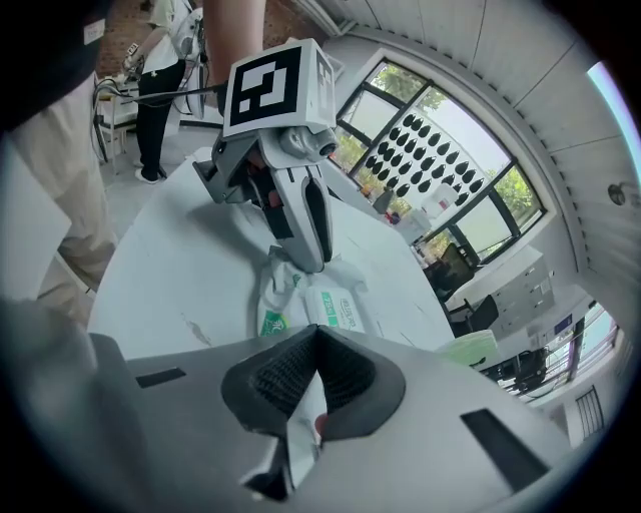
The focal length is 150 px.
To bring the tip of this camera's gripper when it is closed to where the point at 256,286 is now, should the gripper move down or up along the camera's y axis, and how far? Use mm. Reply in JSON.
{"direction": "up", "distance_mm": 22}

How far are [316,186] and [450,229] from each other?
108.87 inches

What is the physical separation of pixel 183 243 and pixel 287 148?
130 millimetres

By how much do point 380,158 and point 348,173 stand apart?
2.052 feet

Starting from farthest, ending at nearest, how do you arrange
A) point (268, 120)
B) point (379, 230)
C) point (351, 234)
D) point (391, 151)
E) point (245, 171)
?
point (391, 151) > point (379, 230) > point (351, 234) > point (245, 171) > point (268, 120)

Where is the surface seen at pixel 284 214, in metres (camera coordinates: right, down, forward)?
(-0.030, -0.032, 0.121)

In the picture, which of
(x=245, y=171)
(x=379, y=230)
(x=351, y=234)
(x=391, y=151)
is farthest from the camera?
(x=391, y=151)

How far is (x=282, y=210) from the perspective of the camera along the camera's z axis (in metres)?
0.119

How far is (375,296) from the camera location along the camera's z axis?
25.5 cm

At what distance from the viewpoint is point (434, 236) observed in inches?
82.15

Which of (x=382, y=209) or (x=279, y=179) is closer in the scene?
(x=279, y=179)

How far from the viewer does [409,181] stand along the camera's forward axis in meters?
2.078

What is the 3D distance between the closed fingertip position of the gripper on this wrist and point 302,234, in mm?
74

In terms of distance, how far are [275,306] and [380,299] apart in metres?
0.204

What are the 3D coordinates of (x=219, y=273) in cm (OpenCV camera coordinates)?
(-9.4, 1.8, 12.4)

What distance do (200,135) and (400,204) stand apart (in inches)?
142.69

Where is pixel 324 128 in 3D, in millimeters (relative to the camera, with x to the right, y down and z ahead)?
(3, -116, 116)

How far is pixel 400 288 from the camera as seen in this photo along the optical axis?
0.329 m

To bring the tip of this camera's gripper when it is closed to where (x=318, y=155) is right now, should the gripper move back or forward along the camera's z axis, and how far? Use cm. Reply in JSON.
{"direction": "forward", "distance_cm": 2.9}

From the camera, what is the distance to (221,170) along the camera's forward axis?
0.110 meters

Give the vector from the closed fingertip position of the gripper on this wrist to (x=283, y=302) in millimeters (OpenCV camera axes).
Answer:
(-25, -11, 19)

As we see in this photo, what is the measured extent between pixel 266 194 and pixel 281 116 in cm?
6.2

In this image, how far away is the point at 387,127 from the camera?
6.259ft

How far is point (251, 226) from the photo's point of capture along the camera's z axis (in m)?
0.178

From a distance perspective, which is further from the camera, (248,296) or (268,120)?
(248,296)

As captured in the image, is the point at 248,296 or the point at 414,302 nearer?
the point at 248,296

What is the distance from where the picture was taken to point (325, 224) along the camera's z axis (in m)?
0.172
